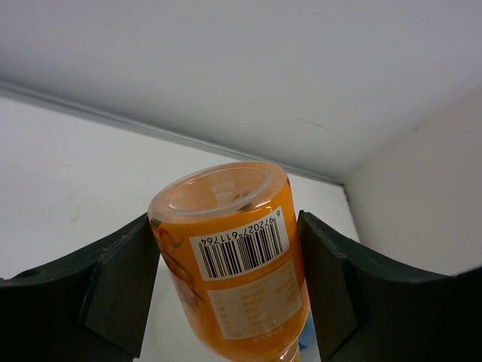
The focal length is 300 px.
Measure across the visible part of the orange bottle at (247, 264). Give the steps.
Real size ≈ 5.2 cm
Opposite edges: (171, 278), (300, 255)
Size in the image = √((300 − 171)² + (278 − 255)²) = 131 px
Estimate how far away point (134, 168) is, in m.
0.601
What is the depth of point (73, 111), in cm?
59.8
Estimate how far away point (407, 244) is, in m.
0.800
